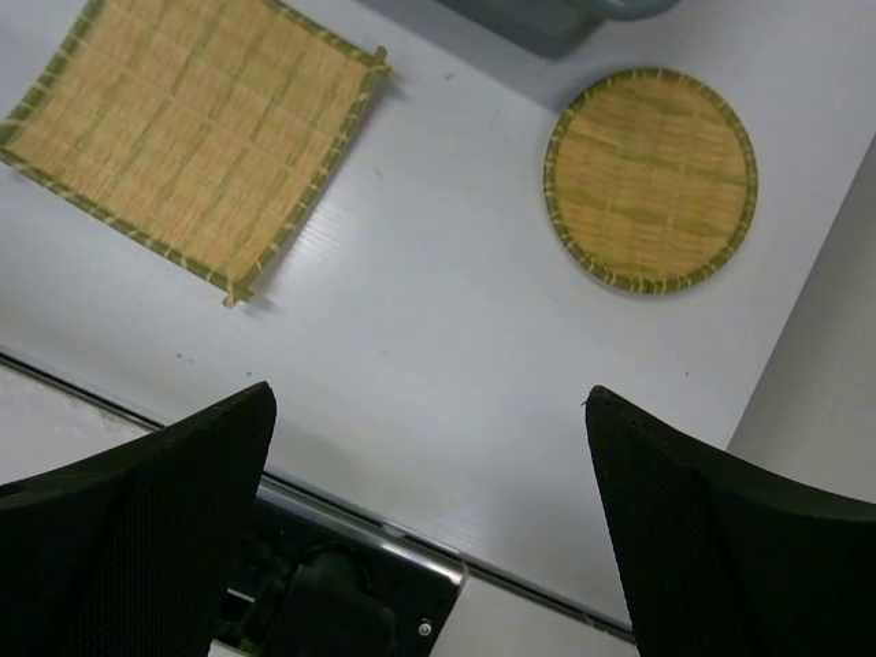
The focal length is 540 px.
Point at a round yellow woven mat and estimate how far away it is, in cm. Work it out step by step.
Position in the image: (650, 179)
Endpoints: (650, 67), (650, 293)
Size in the image = 293 - 67 = 226 px
Real size ~ 17.9 cm
Depth = focal length * real size / size in the image = 540 * 17.9 / 226 = 42.8 cm
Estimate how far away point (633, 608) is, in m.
0.109
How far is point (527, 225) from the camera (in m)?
0.435
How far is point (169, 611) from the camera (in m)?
0.094
